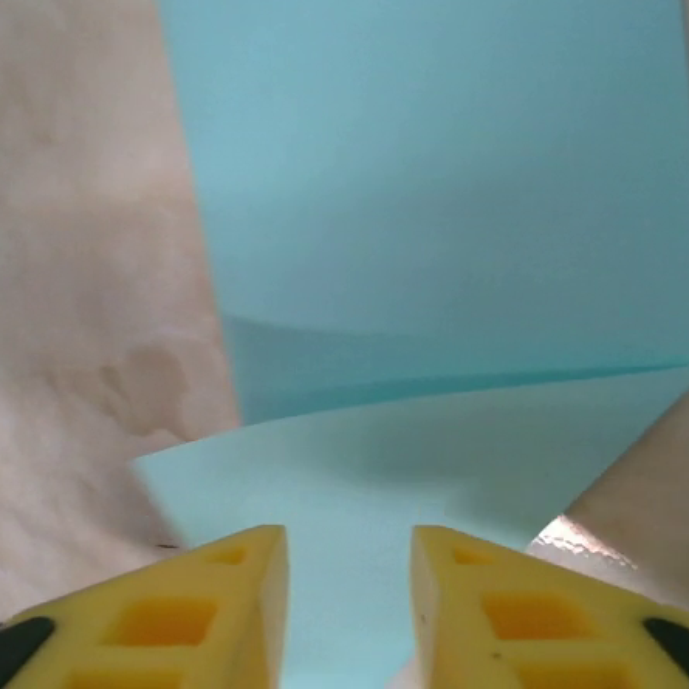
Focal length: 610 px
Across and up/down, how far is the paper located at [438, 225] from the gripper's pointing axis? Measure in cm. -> right by 1.5 centimetres and up by 4.3 centimetres
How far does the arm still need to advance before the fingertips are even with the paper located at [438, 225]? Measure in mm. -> 30 millimetres
